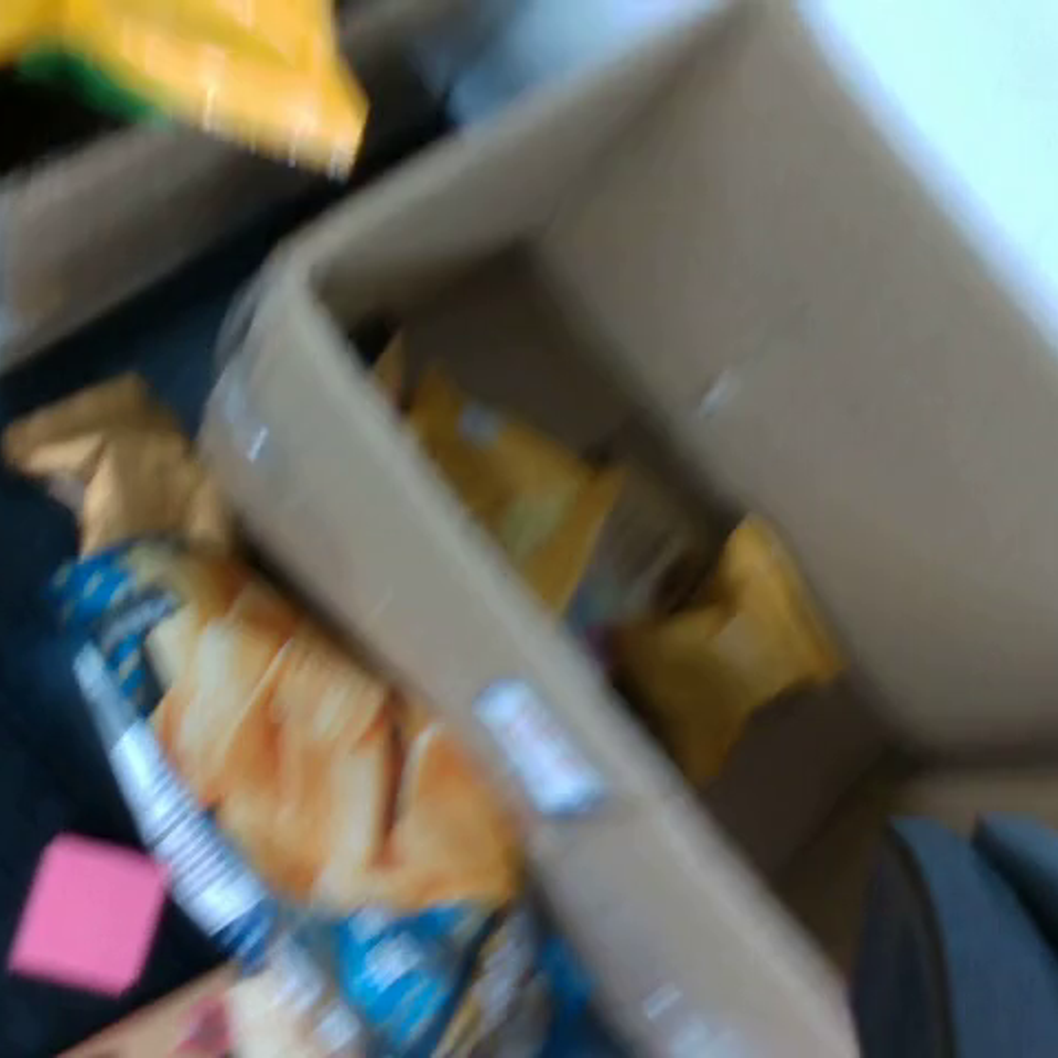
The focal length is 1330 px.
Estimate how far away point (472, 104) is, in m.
0.55
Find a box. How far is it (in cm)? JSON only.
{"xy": [693, 263], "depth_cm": 48.0}
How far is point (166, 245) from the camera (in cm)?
44.0
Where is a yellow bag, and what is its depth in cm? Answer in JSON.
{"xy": [252, 71], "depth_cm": 31.0}
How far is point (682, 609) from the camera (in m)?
0.54
